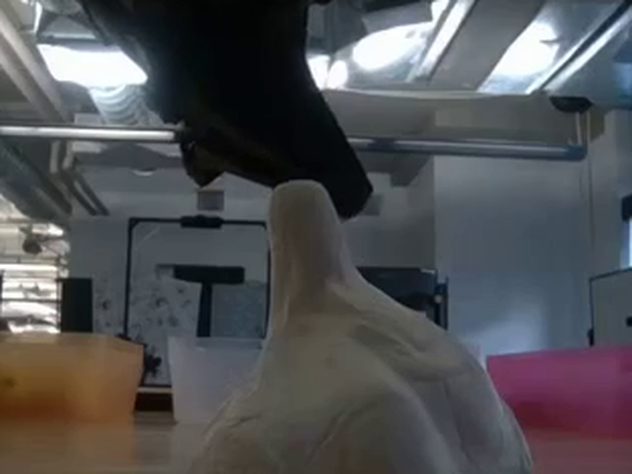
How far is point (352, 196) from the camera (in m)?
0.257
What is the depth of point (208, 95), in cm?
24.2
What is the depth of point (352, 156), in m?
0.257
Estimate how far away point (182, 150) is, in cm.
32.9
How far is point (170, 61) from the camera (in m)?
0.269
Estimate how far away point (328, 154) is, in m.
0.255
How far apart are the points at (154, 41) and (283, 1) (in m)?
0.052
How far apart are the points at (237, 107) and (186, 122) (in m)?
0.060
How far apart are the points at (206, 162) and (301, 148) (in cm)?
6.4
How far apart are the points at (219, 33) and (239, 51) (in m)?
0.010
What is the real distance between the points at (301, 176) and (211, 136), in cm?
5.2
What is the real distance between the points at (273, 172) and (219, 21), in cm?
6.6
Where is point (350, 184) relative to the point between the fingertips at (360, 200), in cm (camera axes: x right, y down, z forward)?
-0.6, -0.5, -1.1
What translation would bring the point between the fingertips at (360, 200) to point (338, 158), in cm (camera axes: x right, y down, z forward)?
-1.0, -1.4, -1.2
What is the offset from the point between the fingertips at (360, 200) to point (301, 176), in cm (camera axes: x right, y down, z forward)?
-2.4, -0.8, -0.8
